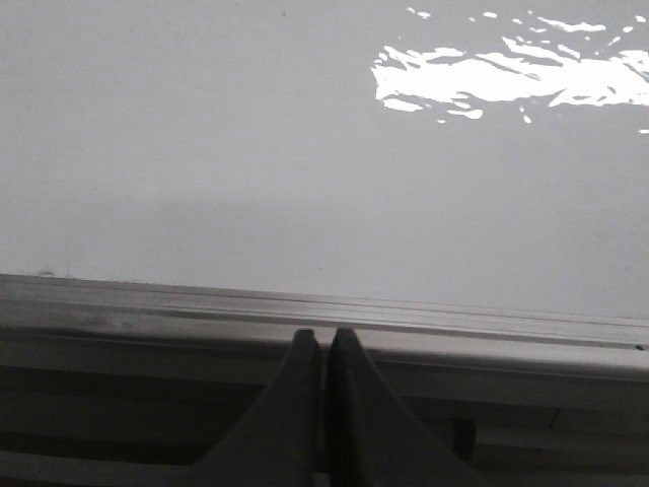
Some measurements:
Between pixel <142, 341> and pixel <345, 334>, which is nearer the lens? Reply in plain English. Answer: Weighing pixel <345, 334> against pixel <142, 341> for camera distance, the nearer is pixel <345, 334>.
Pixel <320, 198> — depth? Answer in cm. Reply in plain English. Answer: Measured from the camera, pixel <320, 198> is 19cm away.
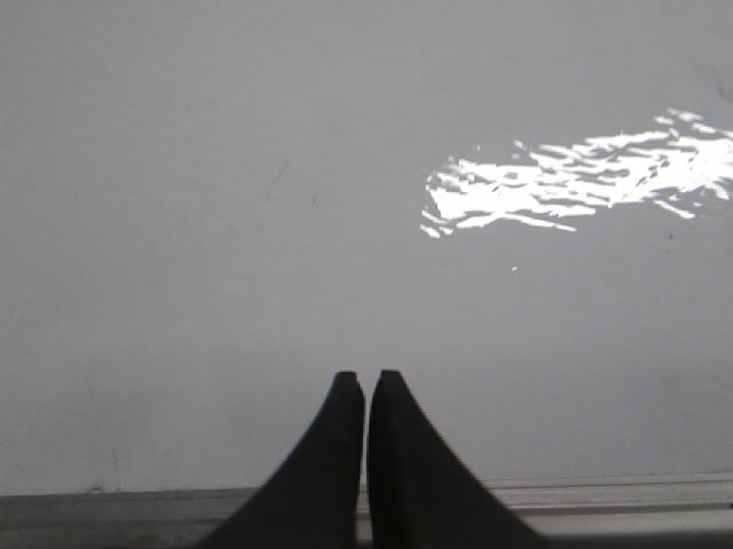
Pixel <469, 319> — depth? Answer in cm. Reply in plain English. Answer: Measured from the camera, pixel <469, 319> is 21cm away.
